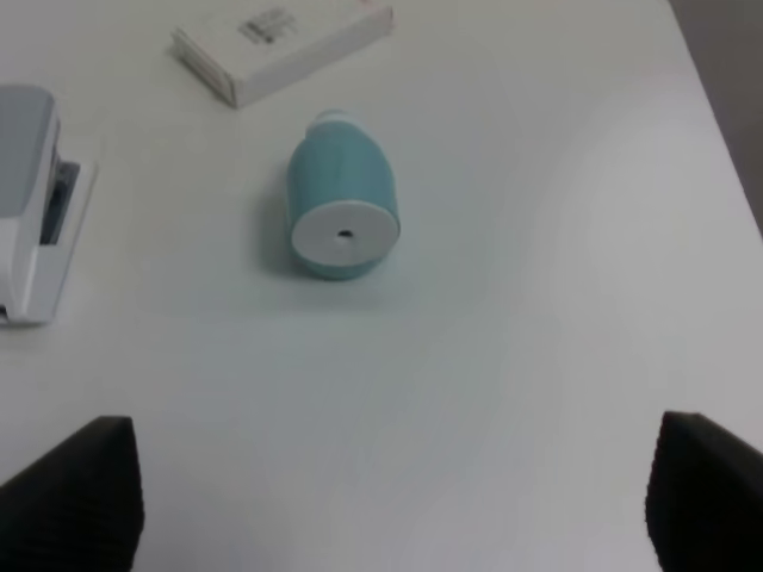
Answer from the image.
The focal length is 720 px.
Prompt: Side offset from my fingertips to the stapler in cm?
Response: 18.6 left

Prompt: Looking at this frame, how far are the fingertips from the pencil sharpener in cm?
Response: 26.6

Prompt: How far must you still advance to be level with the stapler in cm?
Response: 27.1

